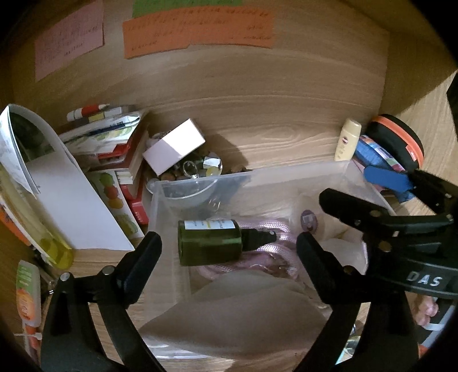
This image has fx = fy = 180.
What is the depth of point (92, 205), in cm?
14.0
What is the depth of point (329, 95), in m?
0.26
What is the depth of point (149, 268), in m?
0.09
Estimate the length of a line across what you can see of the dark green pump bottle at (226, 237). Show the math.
Actual size ≈ 3.7 cm
Edges: (226, 219), (227, 262)
Size in the image = sqrt((227 - 226)^2 + (262 - 219)^2) = 43 px
